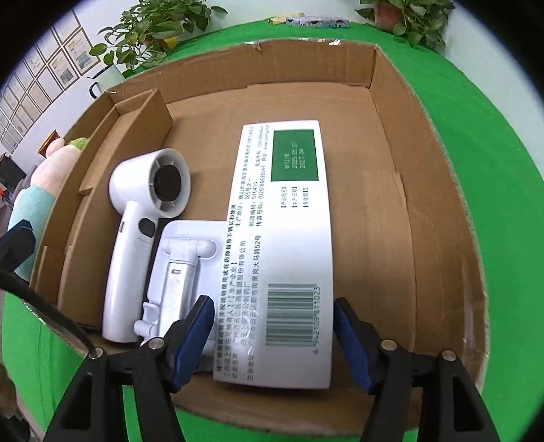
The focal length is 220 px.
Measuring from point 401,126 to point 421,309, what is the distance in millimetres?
154

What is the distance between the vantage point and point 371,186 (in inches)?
7.03

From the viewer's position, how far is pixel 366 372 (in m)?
0.060

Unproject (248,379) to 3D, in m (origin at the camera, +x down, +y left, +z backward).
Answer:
(0.075, 0.011, -0.087)

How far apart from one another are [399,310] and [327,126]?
7.59 inches

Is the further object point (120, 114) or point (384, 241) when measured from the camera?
point (120, 114)

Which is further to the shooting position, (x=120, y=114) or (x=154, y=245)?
(x=120, y=114)

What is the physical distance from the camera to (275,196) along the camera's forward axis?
131mm

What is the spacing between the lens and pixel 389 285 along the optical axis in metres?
0.137

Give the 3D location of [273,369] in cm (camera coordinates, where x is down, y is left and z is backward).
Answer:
(6.9, -0.1, -8.8)

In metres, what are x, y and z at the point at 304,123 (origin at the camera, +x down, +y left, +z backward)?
(-0.074, -0.025, -0.157)

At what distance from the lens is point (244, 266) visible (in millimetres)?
114

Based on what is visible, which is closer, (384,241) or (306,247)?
(306,247)

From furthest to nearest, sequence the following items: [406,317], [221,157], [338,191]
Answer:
[221,157], [338,191], [406,317]

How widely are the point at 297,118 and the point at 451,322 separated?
24.0cm

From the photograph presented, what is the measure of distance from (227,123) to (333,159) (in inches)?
5.43

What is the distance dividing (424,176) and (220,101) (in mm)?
277

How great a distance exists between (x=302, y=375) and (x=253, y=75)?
0.352 m

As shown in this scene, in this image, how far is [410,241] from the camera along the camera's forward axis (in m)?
0.147

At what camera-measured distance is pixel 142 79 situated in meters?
0.274

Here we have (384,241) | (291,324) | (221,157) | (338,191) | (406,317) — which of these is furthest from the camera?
(221,157)

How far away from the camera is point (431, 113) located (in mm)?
240

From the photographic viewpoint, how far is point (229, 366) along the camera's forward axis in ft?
0.299
